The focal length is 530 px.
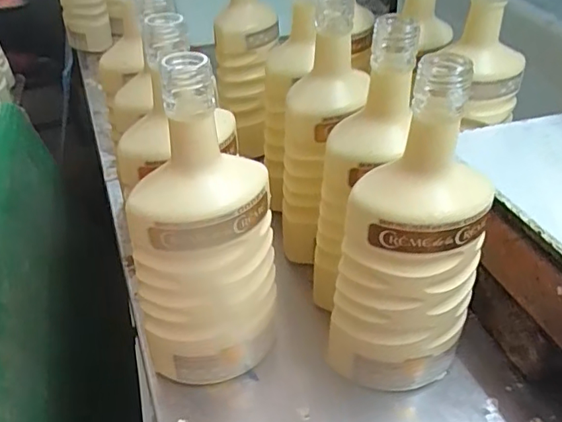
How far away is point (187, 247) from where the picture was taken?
0.351 meters

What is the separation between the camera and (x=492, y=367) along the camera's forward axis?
0.441 metres

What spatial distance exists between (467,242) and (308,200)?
17.8 centimetres

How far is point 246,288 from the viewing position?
0.388 meters

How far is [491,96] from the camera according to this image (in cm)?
48.8

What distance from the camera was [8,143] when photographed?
697 mm

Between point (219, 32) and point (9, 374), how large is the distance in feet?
1.425

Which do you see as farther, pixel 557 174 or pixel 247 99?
pixel 247 99

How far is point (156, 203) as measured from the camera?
0.344 m

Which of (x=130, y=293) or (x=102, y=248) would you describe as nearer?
(x=130, y=293)

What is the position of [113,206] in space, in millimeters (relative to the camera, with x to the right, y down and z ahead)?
(-196, -5, 615)

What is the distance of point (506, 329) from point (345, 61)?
0.259 m

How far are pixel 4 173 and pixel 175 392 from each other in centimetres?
40.5

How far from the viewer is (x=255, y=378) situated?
0.440m

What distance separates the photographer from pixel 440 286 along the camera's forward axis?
1.177ft

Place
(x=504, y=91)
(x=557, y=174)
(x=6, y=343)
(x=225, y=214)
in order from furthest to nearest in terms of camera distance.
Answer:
1. (x=6, y=343)
2. (x=504, y=91)
3. (x=557, y=174)
4. (x=225, y=214)

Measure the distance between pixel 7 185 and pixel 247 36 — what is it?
14.13 inches

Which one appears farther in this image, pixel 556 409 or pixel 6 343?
pixel 6 343

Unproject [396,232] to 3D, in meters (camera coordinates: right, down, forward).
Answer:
(0.072, 0.013, 0.334)

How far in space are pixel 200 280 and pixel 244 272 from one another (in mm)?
32

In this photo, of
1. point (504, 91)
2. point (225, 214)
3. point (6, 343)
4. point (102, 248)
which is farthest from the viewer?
point (102, 248)

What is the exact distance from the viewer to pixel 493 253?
16.93 inches

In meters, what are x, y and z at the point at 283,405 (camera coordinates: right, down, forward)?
(0.002, 0.153, 0.418)
